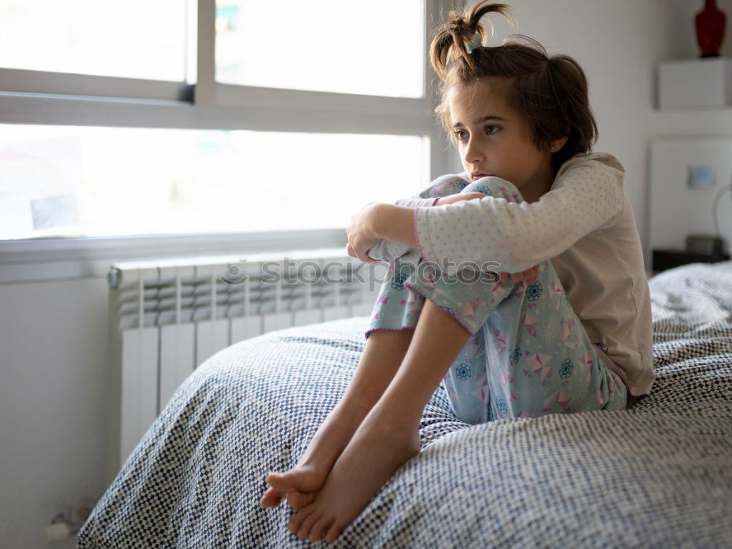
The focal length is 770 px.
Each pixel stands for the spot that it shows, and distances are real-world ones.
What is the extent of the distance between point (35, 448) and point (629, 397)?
52.4 inches

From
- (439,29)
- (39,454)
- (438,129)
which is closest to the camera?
(439,29)

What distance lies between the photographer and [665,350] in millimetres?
1337

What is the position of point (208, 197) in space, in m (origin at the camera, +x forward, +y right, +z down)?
(2.14, -0.43, -0.21)

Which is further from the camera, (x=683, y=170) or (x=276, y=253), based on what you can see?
(x=683, y=170)

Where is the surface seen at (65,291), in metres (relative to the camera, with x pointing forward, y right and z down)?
(1.79, -0.70, 0.04)

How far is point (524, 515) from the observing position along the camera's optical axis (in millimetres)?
814

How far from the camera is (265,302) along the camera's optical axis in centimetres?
204

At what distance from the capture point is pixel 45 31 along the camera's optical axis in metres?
1.78

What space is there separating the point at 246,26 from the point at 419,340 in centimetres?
137

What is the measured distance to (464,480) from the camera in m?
0.89

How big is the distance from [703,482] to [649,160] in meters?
2.24

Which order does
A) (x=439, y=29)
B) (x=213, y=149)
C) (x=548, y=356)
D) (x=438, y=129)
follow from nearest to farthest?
(x=548, y=356), (x=439, y=29), (x=213, y=149), (x=438, y=129)

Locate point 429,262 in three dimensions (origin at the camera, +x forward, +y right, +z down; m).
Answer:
(1.02, 0.08, -0.02)

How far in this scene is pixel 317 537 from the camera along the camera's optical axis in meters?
0.94

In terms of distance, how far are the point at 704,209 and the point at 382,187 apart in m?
1.17

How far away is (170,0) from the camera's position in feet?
6.42

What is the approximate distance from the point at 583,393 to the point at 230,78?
1.38m

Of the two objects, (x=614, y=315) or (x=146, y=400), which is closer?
(x=614, y=315)

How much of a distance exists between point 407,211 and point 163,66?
1.17 metres

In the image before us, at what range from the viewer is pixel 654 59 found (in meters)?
2.84

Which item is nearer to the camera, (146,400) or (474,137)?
(474,137)

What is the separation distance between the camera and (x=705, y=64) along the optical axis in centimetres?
265
